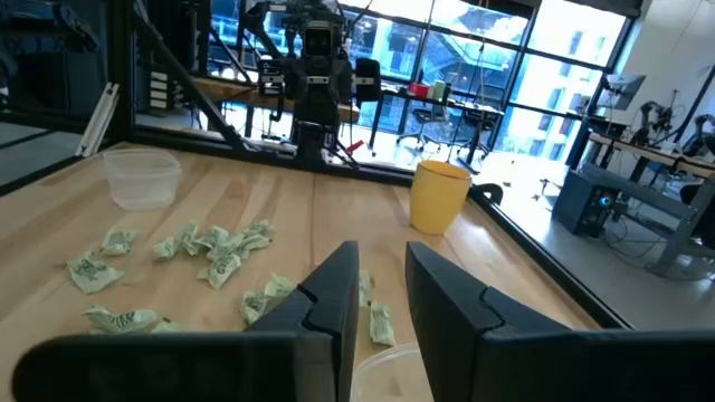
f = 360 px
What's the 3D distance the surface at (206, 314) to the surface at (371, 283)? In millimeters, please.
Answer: Roughly 179 mm.
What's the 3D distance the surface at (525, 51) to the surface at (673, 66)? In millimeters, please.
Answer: Roughly 1438 mm.
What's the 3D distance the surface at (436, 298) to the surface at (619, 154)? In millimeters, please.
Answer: Roughly 4431 mm.
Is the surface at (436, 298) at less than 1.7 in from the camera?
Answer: no
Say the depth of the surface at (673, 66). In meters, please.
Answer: The surface at (673, 66) sits about 3.719 m away.
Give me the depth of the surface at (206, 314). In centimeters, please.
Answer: It's 32.2 cm away.
